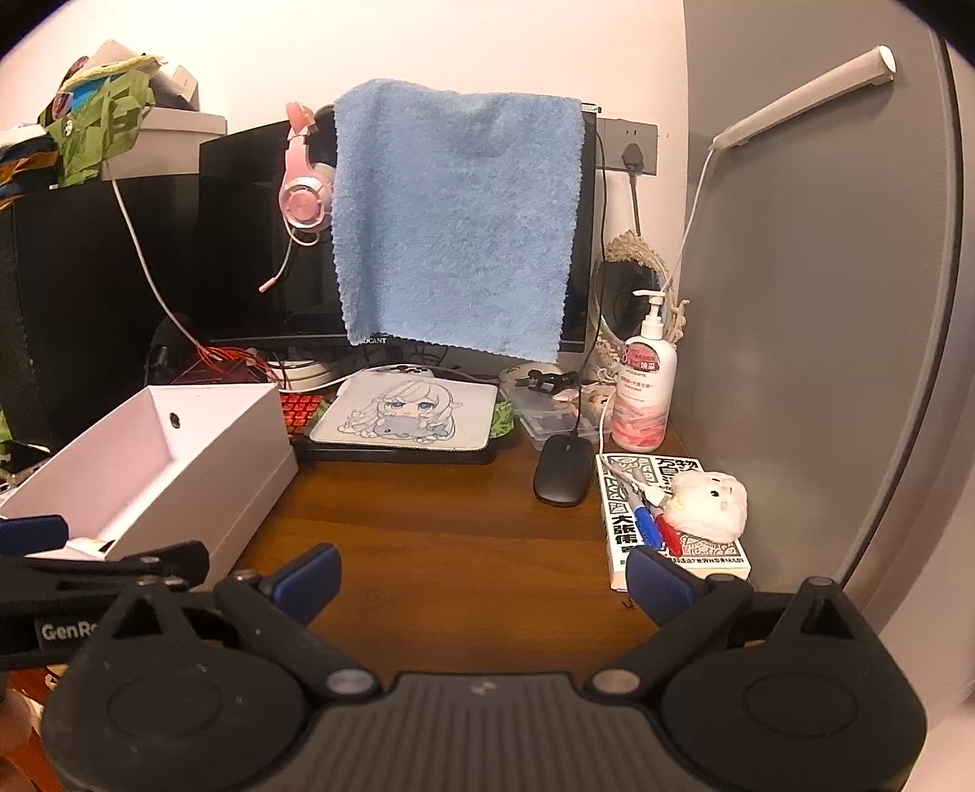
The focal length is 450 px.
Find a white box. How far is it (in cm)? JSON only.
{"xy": [147, 479], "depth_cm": 46.3}
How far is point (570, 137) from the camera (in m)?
0.485
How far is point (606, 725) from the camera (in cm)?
4.8
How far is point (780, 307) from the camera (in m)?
0.324
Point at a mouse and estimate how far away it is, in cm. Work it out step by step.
Pixel: (563, 471)
Edge pixels: (537, 462), (591, 477)
Apparent span = √((591 − 537)² + (477 − 462)²) = 56 px
Real span ≈ 6.0 cm
Distance = focal length × real span / apparent span = 450 × 6.0 / 56 = 48.2 cm
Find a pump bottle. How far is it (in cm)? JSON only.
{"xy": [648, 367], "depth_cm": 49.5}
